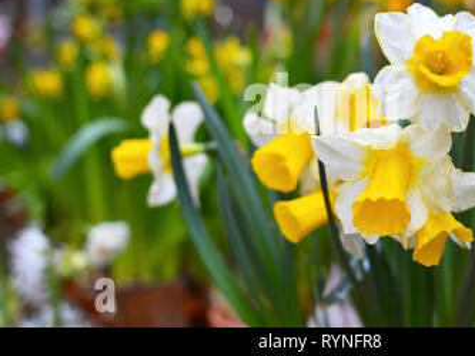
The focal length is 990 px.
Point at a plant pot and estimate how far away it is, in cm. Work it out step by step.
Position in the image: (146, 305)
Edge pixels: (67, 296), (207, 308)
Apparent size = √((207 − 67)² + (308 − 296)²) = 141 px
True size ≈ 12.0 cm
Distance = focal length × true size / apparent size = 990 × 12.0 / 141 = 84.3 cm
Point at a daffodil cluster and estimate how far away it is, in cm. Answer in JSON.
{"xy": [384, 137], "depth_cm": 44.9}
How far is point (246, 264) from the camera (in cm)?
59.8
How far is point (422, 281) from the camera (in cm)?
54.4
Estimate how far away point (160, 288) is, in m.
0.839
